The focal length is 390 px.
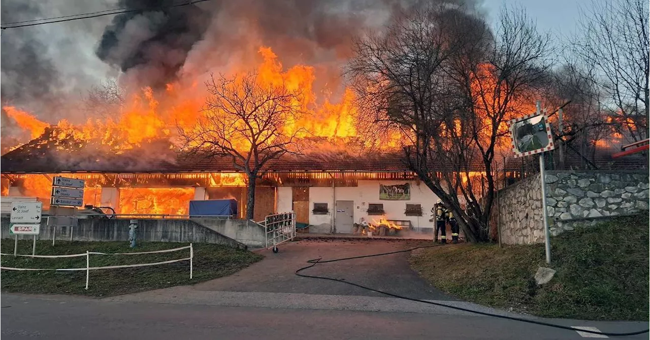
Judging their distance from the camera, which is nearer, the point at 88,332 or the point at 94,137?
the point at 88,332

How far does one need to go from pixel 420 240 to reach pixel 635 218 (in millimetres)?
12246

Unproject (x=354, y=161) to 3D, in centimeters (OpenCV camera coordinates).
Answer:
(177, -49, 2372)

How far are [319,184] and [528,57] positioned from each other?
14160 mm

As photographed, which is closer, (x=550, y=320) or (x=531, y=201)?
(x=550, y=320)

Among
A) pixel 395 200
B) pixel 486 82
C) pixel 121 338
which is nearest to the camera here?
pixel 121 338

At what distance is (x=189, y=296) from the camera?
845 centimetres

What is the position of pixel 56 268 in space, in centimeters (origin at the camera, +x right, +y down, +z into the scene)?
(-829, 303, 1208)

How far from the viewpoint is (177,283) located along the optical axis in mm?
9867

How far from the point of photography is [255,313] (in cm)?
680

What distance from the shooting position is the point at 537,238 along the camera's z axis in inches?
374

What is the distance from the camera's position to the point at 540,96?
13516 millimetres

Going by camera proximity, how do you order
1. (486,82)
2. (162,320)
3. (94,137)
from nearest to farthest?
1. (162,320)
2. (486,82)
3. (94,137)

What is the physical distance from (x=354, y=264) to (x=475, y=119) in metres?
5.86

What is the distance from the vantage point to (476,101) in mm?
12500

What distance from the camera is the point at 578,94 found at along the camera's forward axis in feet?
45.0

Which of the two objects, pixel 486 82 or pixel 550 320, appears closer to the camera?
pixel 550 320

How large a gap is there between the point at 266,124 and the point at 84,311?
13179mm

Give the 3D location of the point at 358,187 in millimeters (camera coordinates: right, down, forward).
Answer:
(1988, 1062, 23375)

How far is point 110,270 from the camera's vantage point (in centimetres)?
1121

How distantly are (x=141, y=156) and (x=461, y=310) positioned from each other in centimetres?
2360

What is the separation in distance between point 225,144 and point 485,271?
16.1m

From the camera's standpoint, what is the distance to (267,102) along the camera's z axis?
20984mm
